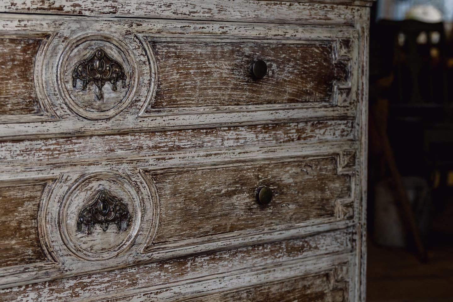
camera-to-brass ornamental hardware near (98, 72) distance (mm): 1024
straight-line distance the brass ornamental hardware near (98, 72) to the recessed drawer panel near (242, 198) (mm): 316
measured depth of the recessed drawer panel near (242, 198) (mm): 1147
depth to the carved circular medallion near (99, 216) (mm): 1050
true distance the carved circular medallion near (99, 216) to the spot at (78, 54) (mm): 245
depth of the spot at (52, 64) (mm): 1000
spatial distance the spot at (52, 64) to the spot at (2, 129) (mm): 117
